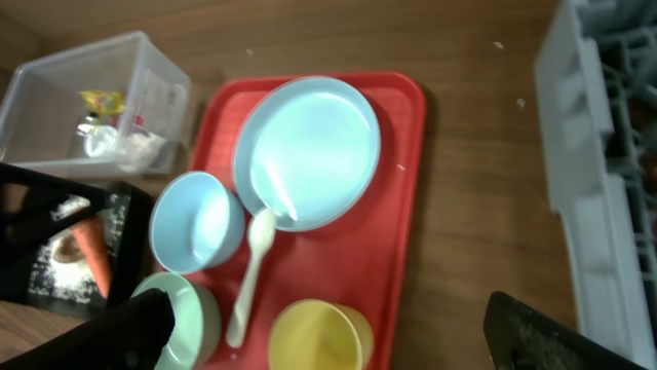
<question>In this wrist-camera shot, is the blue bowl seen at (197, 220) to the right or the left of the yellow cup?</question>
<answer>Left</answer>
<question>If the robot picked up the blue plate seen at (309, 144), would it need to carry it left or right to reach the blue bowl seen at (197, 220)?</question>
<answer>Left</answer>
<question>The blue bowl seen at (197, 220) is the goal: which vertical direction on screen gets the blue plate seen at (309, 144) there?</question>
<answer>Down</answer>
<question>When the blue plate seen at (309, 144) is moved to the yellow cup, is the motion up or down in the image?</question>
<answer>Down</answer>
